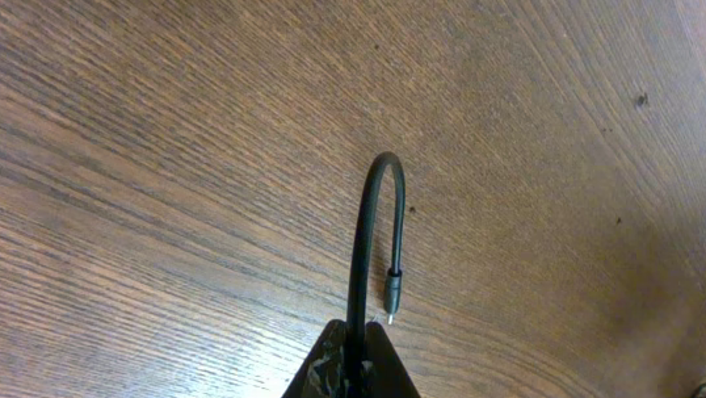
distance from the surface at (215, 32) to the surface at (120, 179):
5.6 cm.
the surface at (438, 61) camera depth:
18.3 cm.
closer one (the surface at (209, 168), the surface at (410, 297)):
The surface at (209, 168).
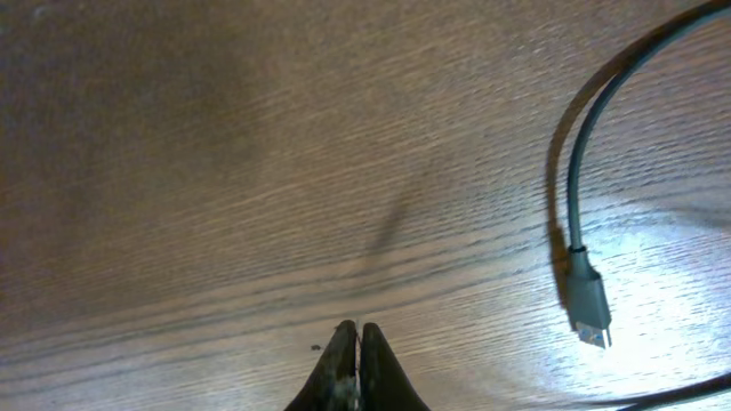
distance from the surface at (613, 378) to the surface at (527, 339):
4.6 cm.
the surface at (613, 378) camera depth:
17.4 cm.
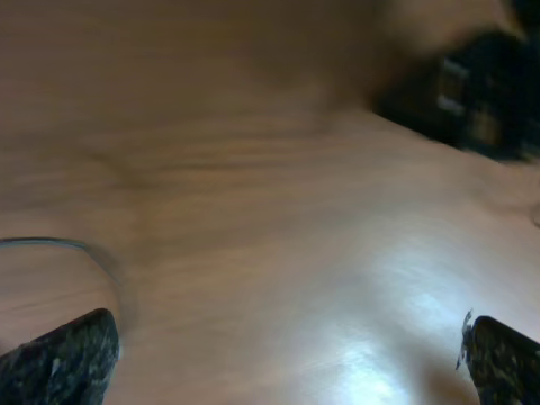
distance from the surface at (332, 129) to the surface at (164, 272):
17.0 cm.
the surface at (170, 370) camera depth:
27.2 cm.
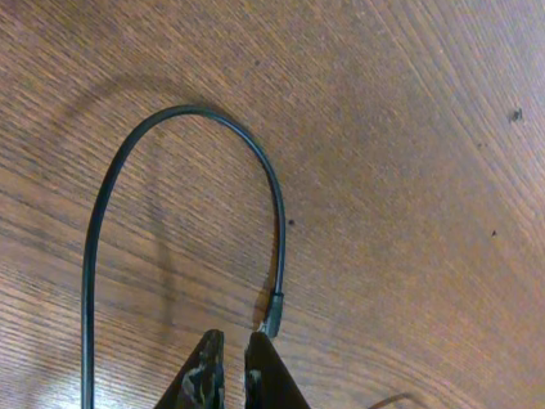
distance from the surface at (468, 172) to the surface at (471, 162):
0.7 cm.
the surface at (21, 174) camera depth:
12.9 cm.
